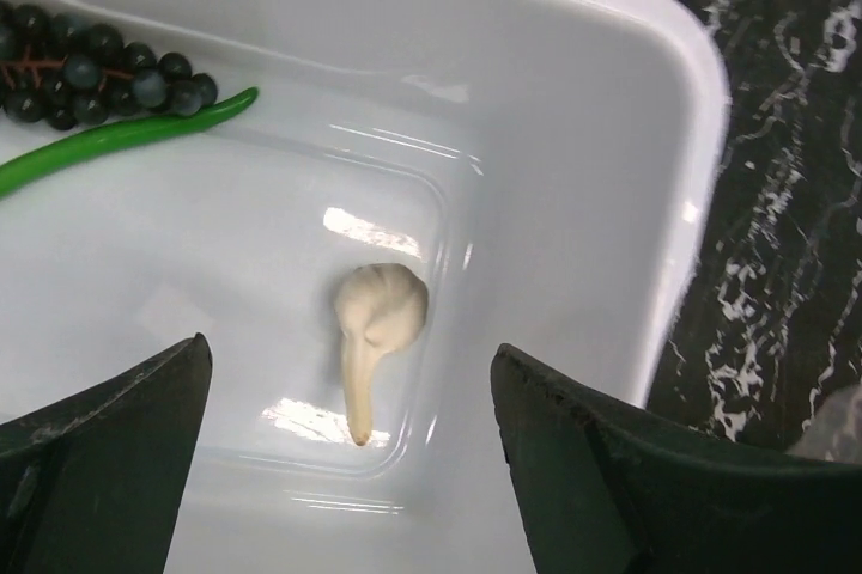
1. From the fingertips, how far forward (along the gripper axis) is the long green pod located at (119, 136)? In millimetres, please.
roughly 170 mm
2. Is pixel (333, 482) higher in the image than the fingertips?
no
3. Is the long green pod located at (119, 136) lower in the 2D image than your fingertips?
no
